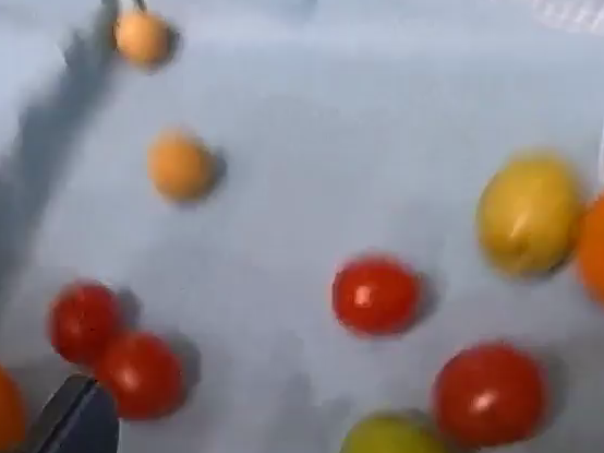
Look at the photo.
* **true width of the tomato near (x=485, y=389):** 3.1 cm
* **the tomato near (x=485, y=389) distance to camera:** 17.6 cm
